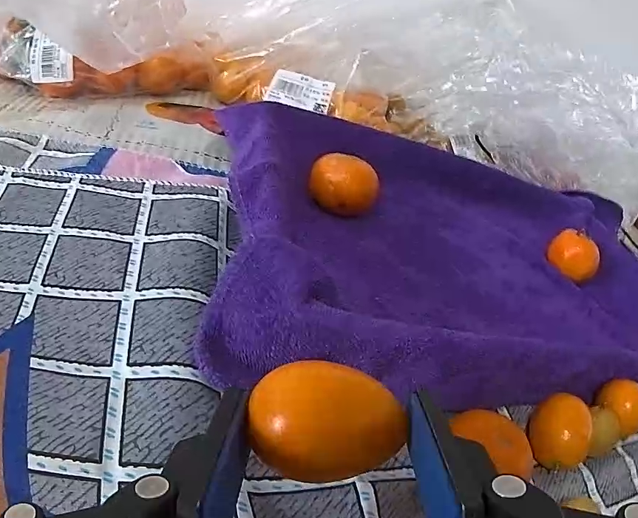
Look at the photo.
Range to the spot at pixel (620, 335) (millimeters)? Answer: Approximately 281 mm.
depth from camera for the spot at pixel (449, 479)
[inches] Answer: Approximately 3.0 in.
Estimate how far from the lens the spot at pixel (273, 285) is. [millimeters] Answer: Approximately 153 mm.
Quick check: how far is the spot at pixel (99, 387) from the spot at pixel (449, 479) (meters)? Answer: Approximately 0.117 m.
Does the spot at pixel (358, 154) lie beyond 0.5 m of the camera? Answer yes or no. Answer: No.
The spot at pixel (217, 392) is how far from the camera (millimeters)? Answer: Approximately 154 mm.
